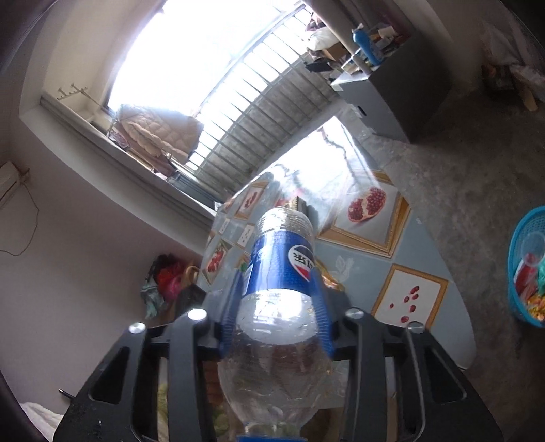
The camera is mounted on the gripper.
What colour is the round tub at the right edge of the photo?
Blue-green
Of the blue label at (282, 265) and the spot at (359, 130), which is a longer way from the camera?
spot at (359, 130)
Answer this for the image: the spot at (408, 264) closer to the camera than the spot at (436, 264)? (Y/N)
N
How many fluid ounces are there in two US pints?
Two US pints make 32 US fluid ounces.
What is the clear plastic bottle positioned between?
The two gripper fingers
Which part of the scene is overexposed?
The window area at the top
